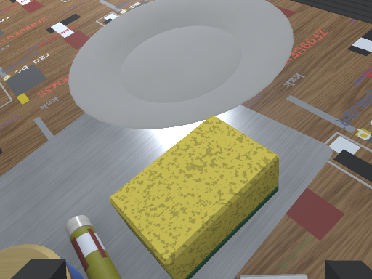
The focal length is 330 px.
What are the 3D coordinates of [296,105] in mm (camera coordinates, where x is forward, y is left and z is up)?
(279, -94, 29)

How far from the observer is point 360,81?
282mm

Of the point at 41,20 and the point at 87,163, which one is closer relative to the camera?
the point at 87,163

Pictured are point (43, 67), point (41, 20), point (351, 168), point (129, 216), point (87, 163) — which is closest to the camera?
point (129, 216)

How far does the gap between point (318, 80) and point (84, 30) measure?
318mm

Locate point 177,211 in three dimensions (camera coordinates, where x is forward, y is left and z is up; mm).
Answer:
(191, 5, -42)

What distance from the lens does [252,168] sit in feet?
0.66

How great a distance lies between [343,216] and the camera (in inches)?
8.22

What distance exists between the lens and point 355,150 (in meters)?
0.24

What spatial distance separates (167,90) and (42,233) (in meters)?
0.17

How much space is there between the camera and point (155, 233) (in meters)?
0.18

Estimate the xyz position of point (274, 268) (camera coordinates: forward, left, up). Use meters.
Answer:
(0.197, -0.053, -0.077)

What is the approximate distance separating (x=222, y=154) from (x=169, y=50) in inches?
7.64

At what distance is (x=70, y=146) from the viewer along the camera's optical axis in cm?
30.3

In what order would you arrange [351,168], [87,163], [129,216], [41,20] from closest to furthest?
[129,216] < [351,168] < [87,163] < [41,20]

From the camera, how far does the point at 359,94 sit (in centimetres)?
27.2

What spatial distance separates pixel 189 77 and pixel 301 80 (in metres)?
0.11

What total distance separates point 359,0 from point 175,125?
202.1cm

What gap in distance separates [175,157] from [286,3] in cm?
27.5

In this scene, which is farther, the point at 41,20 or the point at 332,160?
the point at 41,20

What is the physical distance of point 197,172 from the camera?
0.21 meters

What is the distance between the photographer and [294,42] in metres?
0.34
